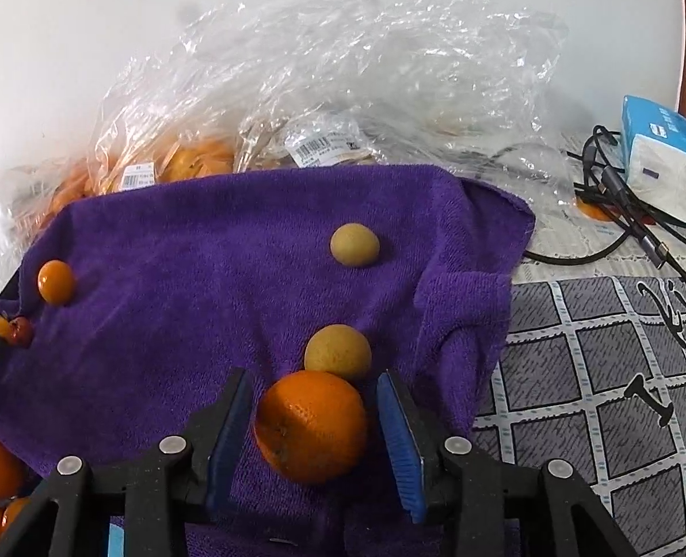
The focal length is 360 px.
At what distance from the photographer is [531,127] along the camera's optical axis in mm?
241

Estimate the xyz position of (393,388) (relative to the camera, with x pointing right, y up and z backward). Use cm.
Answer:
(1.5, -3.2, -10.1)

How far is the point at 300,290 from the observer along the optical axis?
185 mm

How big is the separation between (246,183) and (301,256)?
0.07m

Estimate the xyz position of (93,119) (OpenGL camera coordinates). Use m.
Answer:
(-0.311, 0.207, -0.335)

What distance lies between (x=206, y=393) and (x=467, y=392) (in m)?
0.11

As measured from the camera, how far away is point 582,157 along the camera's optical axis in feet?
0.82

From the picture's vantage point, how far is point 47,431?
13.6cm

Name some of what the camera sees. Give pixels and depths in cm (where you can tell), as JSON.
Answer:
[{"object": "purple towel", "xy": [205, 299], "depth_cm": 19.2}, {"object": "large orange", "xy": [311, 426], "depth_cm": 10.4}, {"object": "blue-white tissue pack", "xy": [665, 161]}, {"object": "yellow fruit", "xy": [338, 352], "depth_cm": 13.4}]

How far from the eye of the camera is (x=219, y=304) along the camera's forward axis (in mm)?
188

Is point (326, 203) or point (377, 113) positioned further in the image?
point (377, 113)

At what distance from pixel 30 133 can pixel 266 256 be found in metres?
0.48

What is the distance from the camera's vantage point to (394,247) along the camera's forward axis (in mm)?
193

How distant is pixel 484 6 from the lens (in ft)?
0.60

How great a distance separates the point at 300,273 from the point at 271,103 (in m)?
0.17

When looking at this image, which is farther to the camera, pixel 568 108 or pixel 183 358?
pixel 568 108

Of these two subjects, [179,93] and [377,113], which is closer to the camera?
[377,113]

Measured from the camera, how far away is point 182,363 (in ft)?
0.54
